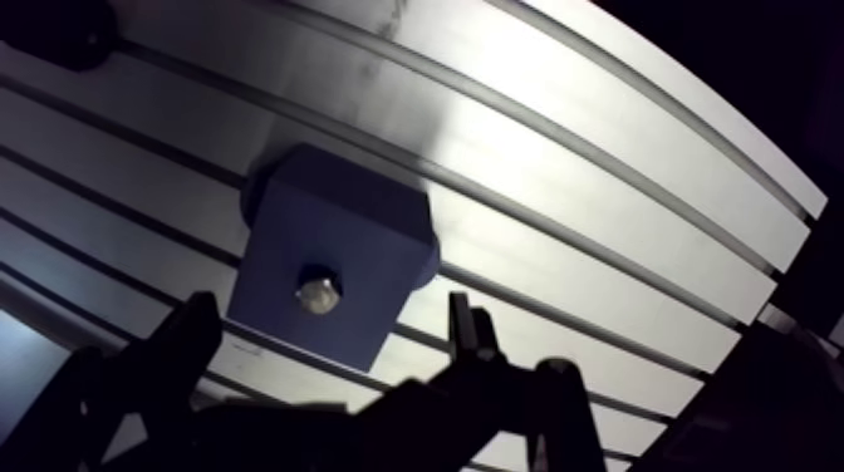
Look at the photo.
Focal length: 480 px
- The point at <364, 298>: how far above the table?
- Its height is 7.0 cm.
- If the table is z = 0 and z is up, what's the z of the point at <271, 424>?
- It's 18.4 cm up.
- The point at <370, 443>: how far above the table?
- It's 18.9 cm up.
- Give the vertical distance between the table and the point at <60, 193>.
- Its height is 0.0 cm.
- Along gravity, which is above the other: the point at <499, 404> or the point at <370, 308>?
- It's the point at <499, 404>.
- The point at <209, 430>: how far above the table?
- It's 18.9 cm up.
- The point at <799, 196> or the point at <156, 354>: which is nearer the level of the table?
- The point at <799, 196> is lower.
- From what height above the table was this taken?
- The camera is at 25.2 cm.
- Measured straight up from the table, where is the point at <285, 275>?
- Its height is 7.0 cm.
